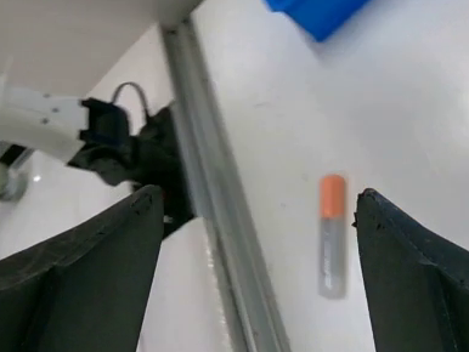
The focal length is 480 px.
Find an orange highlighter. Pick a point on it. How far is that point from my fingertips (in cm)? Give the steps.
Where the fingertips would meet: pixel (258, 197), depth: about 14.9 cm
Orange highlighter: pixel (332, 185), depth: about 47.4 cm
Forward = object depth - fingertip depth = 47.4 - 14.9 = 32.5 cm
Right of the fingertips: about 6.1 cm
Down from the fingertips: about 2.9 cm
Straight-line distance = sqrt(forward^2 + right^2 + down^2) = sqrt(32.5^2 + 6.1^2 + 2.9^2) = 33.2 cm
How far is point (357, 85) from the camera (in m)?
0.514
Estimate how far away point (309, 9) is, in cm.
52.1
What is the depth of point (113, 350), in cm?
10.6
